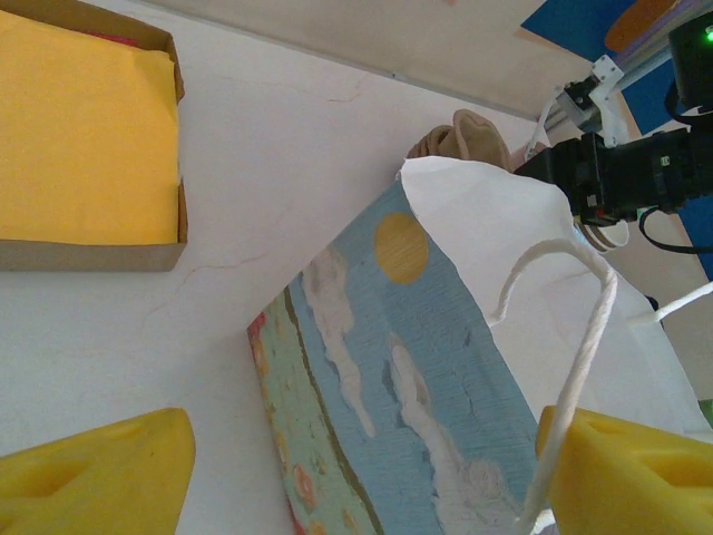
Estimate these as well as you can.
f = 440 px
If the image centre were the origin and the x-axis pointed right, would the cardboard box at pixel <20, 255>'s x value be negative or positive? Negative
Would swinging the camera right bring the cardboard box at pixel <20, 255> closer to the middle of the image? No
